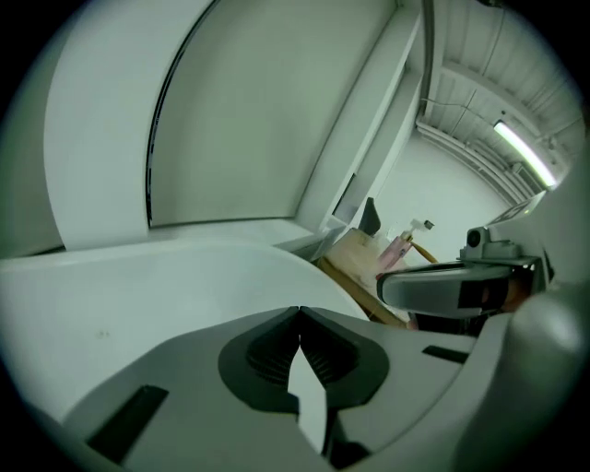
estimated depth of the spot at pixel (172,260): 25 centimetres
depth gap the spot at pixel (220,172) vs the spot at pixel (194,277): 15 centimetres
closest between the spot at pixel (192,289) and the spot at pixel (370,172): the spot at pixel (192,289)
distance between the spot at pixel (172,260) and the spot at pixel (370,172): 176 centimetres
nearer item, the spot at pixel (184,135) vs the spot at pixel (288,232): the spot at pixel (184,135)
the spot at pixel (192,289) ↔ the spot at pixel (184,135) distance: 43 centimetres
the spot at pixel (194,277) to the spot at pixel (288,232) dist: 53 centimetres
